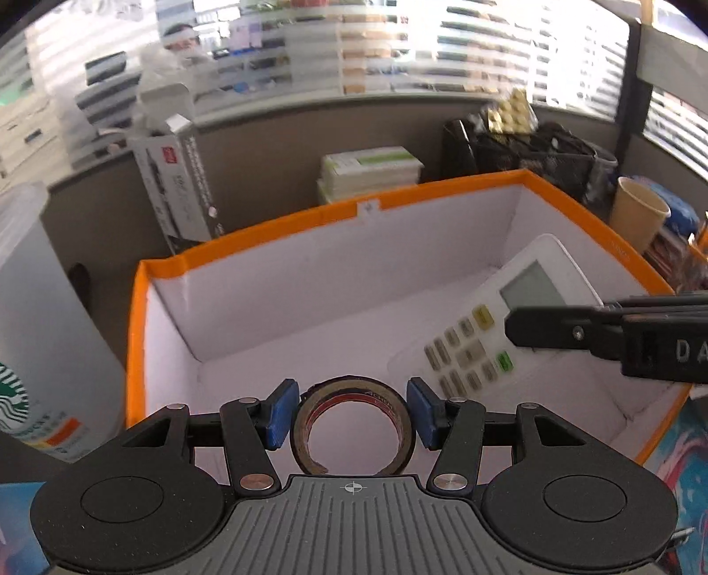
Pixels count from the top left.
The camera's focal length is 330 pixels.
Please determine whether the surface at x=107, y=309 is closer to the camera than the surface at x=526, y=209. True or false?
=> False
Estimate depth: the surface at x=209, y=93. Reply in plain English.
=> From where the picture was taken, the surface at x=209, y=93 is about 9.8in away.
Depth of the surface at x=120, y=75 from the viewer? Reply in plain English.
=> The surface at x=120, y=75 lies at roughly 7.7in from the camera.
